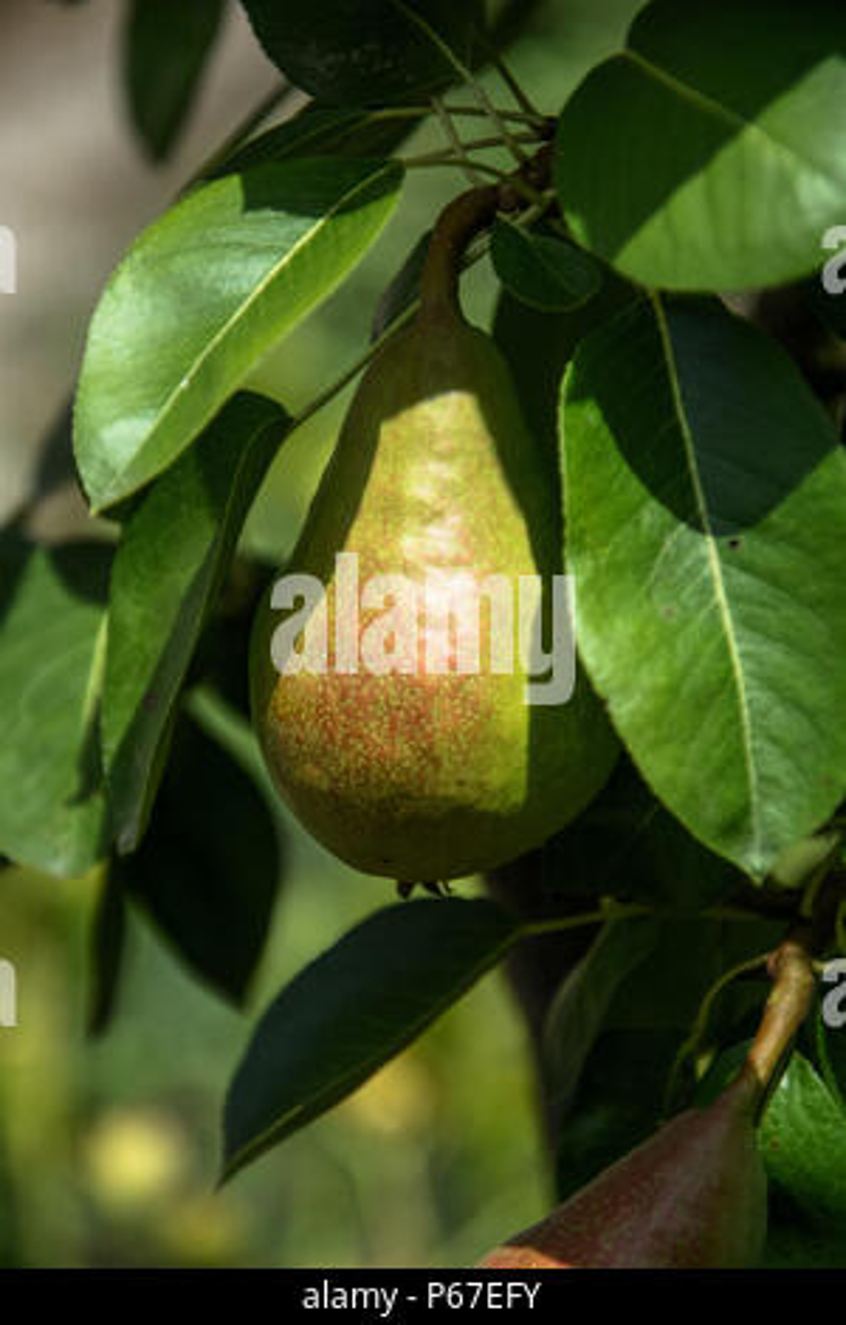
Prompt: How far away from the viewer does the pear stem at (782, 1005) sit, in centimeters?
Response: 52.2 centimeters

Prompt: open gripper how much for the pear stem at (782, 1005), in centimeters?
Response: 0.7 centimeters

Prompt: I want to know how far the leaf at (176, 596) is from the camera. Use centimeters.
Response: 55.8 centimeters

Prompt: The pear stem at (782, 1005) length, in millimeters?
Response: 27 millimeters

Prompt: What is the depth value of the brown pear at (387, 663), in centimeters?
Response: 51.6 centimeters

